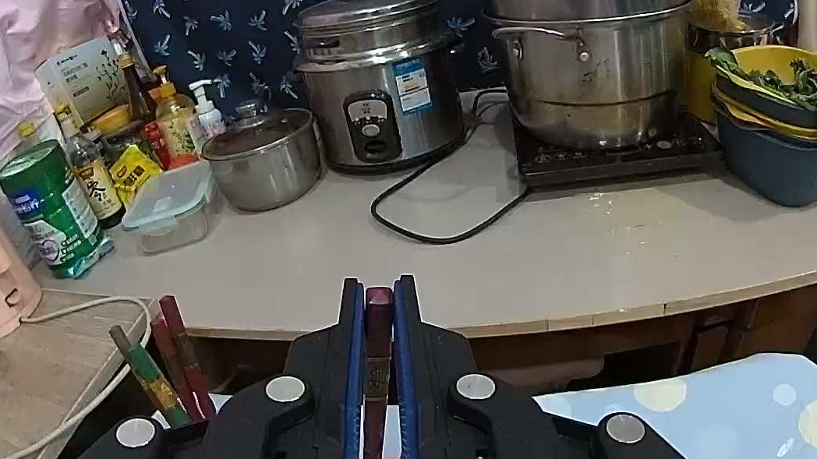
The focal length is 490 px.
Q1. With respect to the rice cooker @ (373, 61), does the bowl @ (789, 174) appear down or up in the frame?
A1. down

Q2. Relative to the photo, should the rice cooker @ (373, 61) be pushed down or up so it arrives at the pot @ (265, 160)?
A2. down

Q3. I'm trying to figure out the layout here. Is the bowl @ (789, 174) on the left or the right of the rice cooker @ (373, 61) in the photo?
A3. right

Q4. Looking at the gripper camera image, is the pot @ (265, 160) narrower than 8 cm? Return a boolean.
A4. false

Q5. If the robot picked up the bowl @ (789, 174), which horizontal direction would it need to carry it to reach the pot @ (265, 160)?
A5. left

